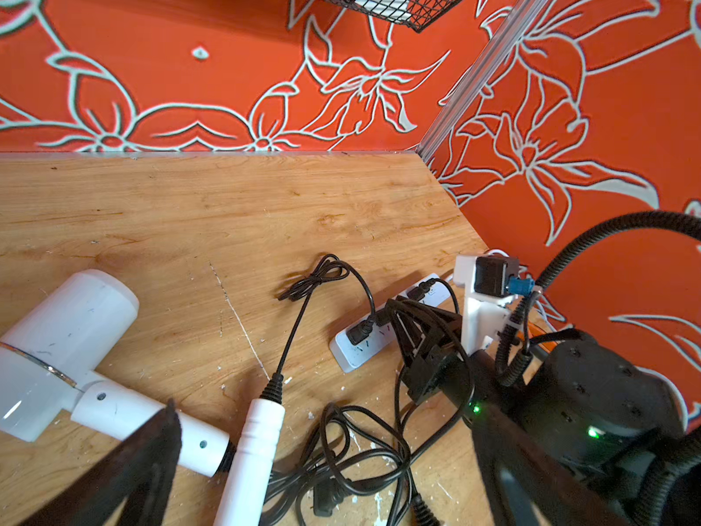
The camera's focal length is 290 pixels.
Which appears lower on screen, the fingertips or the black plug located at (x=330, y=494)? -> The black plug located at (x=330, y=494).
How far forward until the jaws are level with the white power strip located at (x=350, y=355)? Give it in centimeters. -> About 20.5cm.
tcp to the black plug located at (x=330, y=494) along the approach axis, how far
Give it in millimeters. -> About 90mm.
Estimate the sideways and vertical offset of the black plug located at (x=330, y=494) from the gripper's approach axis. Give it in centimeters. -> 0.5cm right, 22.7cm down.
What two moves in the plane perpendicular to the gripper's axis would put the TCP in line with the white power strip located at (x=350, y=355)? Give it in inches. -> 1.2in right, 6.9in down.
